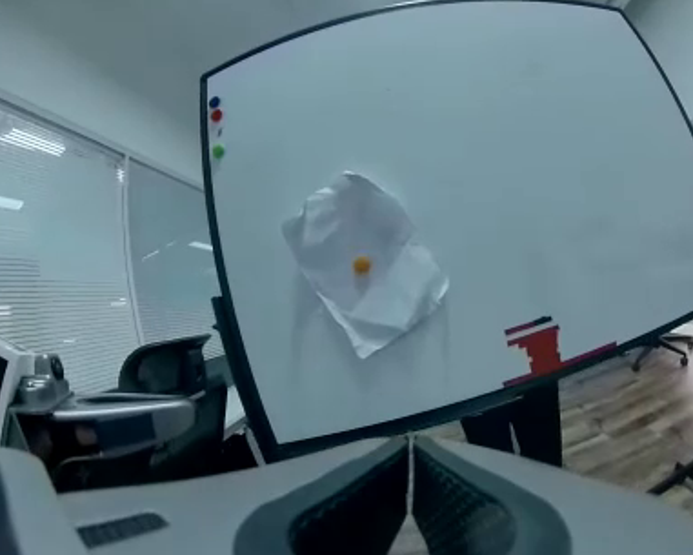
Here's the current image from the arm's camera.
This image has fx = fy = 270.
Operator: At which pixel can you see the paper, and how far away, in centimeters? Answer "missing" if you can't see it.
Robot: column 364, row 275, 48 cm
